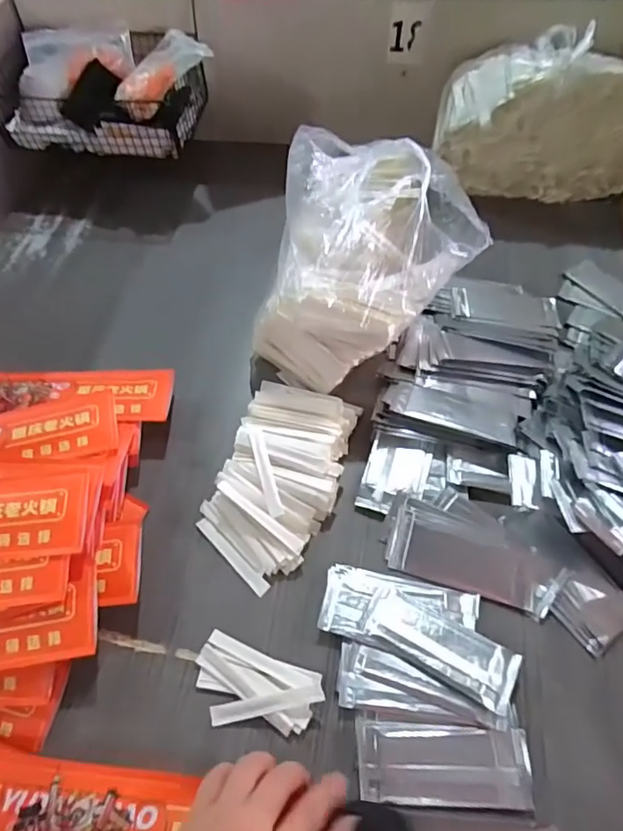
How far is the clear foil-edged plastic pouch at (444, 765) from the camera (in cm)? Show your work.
Edge pixels: (357, 760), (532, 772)
Physical size ≈ 12.9 cm
Size in the image = sqrt((532 - 357)^2 + (772 - 760)^2) = 175 px
Focal length ≈ 520 px
Distance from the camera = focal length * physical size / size in the image = 520 * 12.9 / 175 = 38.3 cm
